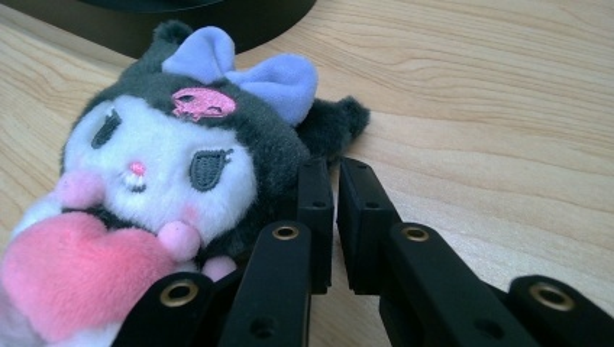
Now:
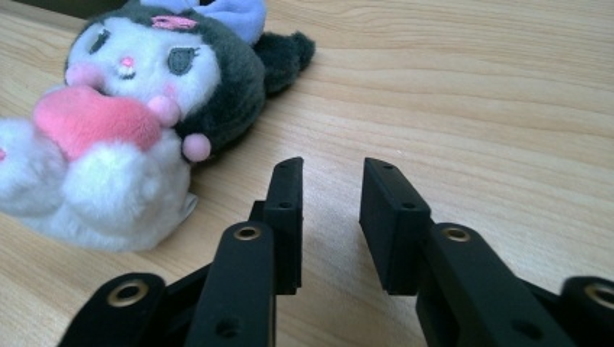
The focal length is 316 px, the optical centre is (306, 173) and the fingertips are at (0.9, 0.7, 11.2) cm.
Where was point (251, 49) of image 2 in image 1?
[295, 136]
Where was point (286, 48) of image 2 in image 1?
[336, 124]
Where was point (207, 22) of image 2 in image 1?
[244, 105]
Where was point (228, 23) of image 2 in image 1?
[269, 99]
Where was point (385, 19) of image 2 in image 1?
[450, 78]
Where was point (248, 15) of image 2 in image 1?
[295, 88]
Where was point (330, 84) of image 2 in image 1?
[383, 165]
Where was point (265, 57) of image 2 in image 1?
[311, 139]
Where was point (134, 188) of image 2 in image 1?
out of view
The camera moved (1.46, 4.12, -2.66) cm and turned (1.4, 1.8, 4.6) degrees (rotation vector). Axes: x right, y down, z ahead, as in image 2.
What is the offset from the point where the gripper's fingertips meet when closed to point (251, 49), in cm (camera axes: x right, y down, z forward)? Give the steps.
Match in image 1: (295, 136)
Lens distortion: small
Corrected for the turn = (295, 136) rotated by (-1.4, -1.8, -4.6) degrees = (282, 145)
Disparity in y = 145 - 49 = 96 px
Pixels from centre = 145 - 173 = -28 px
Depth = (focal length × move down - pixels from centre × move ahead) / disparity = (316 × 4.12 - (-28) × (-2.66)) / 96 = (1301.92 - 74.48) / 96 = 1227.44 / 96 = 12.8 cm
Right of the camera = (x - centre x) × depth / focal length = (251 - 306) × 12.8 / 316 = -2.2 cm
Down from the camera = (y - centre y) × depth / focal length = (49 - 173) × 12.8 / 316 = -5.0 cm
From the fingertips = (right, down, depth) - fingertips = (-2.2, -5.0, 12.8) - (0.9, 0.7, 11.2) = (-3.1, -5.7, 1.6) cm
Between the fingers? no
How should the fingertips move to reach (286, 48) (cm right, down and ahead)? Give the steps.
Match in image 1: (336, 124)
Lens distortion: small
Corrected for the turn = (336, 124) rotated by (-1.4, -1.8, -4.6) degrees = (322, 130)
Disparity in y = 130 - 48 = 82 px
Pixels from centre = 130 - 173 = -43 px
Depth = (focal length × move down - pixels from centre × move ahead) / disparity = (316 × 4.12 - (-43) × (-2.66)) / 82 = (1301.92 - 114.38) / 82 = 1187.54 / 82 = 14.5 cm
Right of the camera = (x - centre x) × depth / focal length = (286 - 306) × 14.5 / 316 = -0.9 cm
Down from the camera = (y - centre y) × depth / focal length = (48 - 173) × 14.5 / 316 = -5.7 cm
From the fingertips = (right, down, depth) - fingertips = (-0.9, -5.7, 14.5) - (0.9, 0.7, 11.2) = (-1.8, -6.4, 3.3) cm
Between the fingers? no
